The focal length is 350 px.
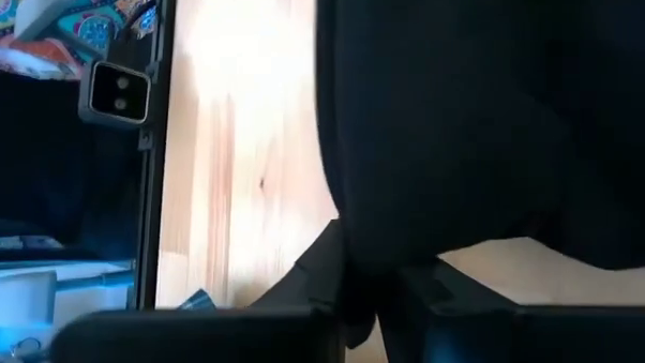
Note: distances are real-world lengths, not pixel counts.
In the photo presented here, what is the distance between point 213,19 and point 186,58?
0.04m

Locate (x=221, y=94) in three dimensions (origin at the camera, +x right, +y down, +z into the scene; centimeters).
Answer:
(-7.5, -6.4, 25.7)

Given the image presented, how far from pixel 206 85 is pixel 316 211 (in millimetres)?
147

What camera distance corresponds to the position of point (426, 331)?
0.207 ft

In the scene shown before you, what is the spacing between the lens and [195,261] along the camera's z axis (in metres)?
0.26

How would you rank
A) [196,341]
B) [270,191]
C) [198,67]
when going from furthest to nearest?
1. [198,67]
2. [270,191]
3. [196,341]

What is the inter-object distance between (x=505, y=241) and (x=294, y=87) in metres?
0.14

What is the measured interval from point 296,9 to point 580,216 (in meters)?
0.19

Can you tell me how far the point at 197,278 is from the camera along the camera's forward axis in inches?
10.12

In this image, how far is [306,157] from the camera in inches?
8.00

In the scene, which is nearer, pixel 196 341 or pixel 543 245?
pixel 196 341

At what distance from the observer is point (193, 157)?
0.27 meters

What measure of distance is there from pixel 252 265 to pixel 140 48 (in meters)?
0.23

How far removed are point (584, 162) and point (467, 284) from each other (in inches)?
3.25

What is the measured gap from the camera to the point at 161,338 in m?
0.04

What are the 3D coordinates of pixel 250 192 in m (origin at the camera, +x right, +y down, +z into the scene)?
(-0.048, 0.007, 0.230)

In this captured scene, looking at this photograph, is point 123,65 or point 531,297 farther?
point 123,65

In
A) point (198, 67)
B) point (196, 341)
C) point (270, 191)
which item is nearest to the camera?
point (196, 341)

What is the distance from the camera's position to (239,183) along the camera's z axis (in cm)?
23.7

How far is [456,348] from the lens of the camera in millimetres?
52

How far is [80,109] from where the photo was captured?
0.27 m

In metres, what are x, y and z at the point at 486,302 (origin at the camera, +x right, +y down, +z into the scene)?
(0.028, 0.020, 0.058)

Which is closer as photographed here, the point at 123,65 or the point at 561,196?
the point at 561,196
